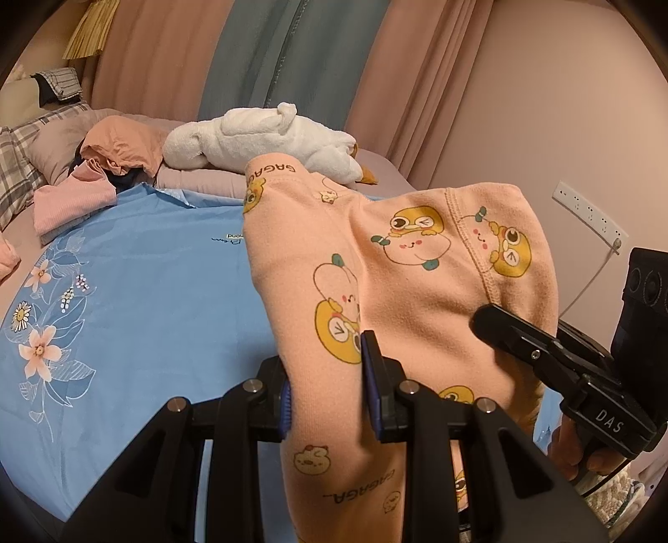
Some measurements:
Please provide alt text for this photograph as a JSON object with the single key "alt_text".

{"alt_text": "Black grippers hold up a peach fabric item printed with cartoon characters in front of a bed with a blue floral cover and a white plush toy."}

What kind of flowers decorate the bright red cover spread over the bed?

The cover spread over the bed is blue rather than red, and it is decorated with peach-coloured flowers and a smaller white daisy-like flower.

From where the camera sits, does the white plush toy @ x=259, y=142 lie nearer than the peach garment @ x=418, y=284?

nope

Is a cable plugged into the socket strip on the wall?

Yes, one is plugged in.

